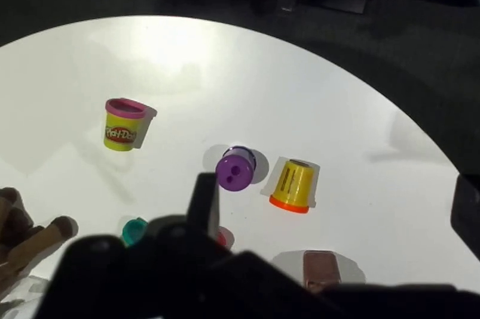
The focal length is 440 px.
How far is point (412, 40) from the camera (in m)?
1.302
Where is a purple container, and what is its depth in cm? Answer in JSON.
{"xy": [235, 172], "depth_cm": 52.4}
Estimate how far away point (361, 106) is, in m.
0.548
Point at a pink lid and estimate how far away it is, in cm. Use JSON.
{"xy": [133, 113], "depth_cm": 53.1}
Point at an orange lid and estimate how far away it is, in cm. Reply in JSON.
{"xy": [289, 207], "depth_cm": 53.5}
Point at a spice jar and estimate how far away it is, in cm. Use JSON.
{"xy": [322, 268], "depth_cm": 52.6}
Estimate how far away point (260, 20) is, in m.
1.328
